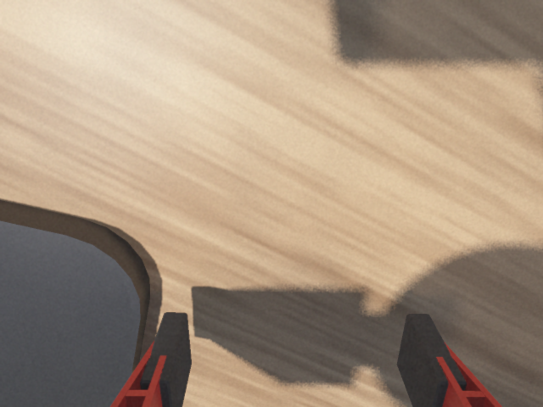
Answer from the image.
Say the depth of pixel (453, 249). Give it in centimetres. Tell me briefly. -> From the viewpoint of this photo, pixel (453, 249) is 12.5 centimetres away.
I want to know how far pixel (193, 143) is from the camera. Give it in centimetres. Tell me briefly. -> Pixel (193, 143) is at a depth of 11.2 centimetres.
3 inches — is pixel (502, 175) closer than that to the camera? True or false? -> false
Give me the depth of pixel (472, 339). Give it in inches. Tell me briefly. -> Pixel (472, 339) appears at a camera distance of 5.5 inches.
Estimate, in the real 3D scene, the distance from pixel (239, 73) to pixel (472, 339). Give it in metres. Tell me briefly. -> The estimated distance from pixel (472, 339) to pixel (239, 73) is 0.117 metres.
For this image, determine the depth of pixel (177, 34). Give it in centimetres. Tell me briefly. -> In this image, the depth of pixel (177, 34) is roughly 10.1 centimetres.
